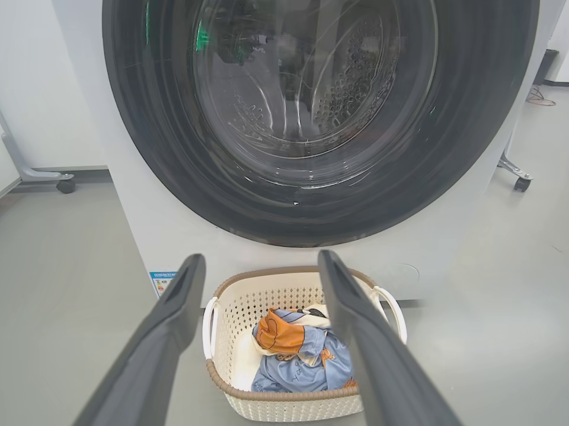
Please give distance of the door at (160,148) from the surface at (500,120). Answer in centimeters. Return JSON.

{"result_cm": 43}

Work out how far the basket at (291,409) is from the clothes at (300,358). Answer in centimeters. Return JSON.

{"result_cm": 9}

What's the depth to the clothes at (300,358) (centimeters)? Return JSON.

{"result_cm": 47}

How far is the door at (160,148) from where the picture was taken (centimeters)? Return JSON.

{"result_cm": 38}

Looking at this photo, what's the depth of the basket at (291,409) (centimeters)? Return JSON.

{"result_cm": 38}

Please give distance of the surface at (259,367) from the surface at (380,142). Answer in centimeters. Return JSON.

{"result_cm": 43}

